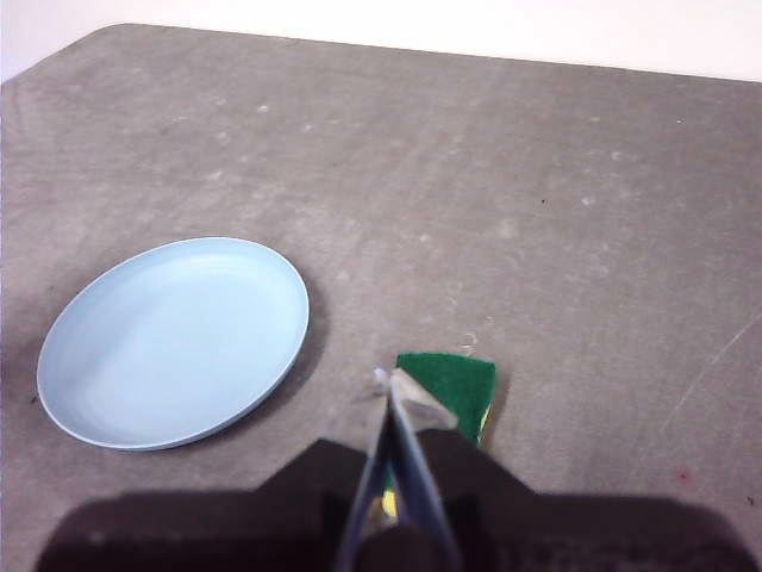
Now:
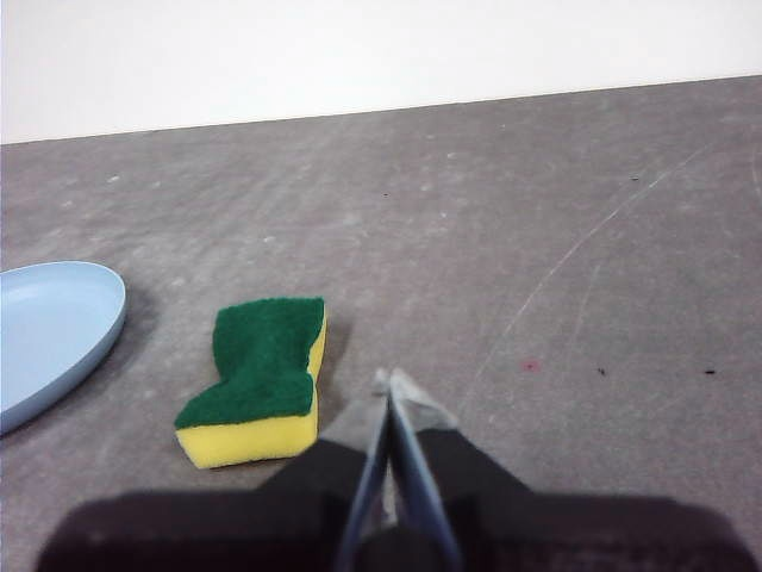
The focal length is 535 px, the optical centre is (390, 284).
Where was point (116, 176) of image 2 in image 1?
[265, 105]
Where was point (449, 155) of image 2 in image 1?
[614, 155]
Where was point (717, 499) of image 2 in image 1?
out of view
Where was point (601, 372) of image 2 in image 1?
[751, 501]
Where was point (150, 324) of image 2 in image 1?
[323, 325]
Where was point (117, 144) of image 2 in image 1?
[258, 53]
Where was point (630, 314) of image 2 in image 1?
out of view
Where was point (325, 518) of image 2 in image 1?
on the gripper
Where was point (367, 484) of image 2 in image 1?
on the gripper
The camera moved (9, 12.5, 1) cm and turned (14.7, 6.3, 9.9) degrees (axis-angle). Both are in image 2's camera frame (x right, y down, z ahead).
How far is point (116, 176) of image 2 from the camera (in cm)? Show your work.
Same point in image 1: (265, 105)
Lens distortion: small
With the camera's turn undone = (265, 105) rotated by (-14.7, -6.3, -9.9) degrees = (191, 273)
Shift in y = 273 - 176 = 97 px
Pixels from centre = 273 - 284 = -11 px
Depth = (focal length * move down - pixels from centre * move ahead) / shift = (535 * 12.5 - (-11) * 1) / 97 = (6687.5 - (-11)) / 97 = 6698.5 / 97 = 69.1 cm
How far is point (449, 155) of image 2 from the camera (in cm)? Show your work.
Same point in image 1: (614, 155)
Lens distortion: small
With the camera's turn undone = (614, 155) rotated by (-14.7, -6.3, -9.9) degrees = (529, 267)
Shift in y = 267 - 155 = 112 px
Pixels from centre = 267 - 284 = -17 px
Depth = (focal length * move down - pixels from centre * move ahead) / shift = (535 * 12.5 - (-17) * 1) / 112 = (6687.5 - (-17)) / 112 = 6704.5 / 112 = 59.9 cm
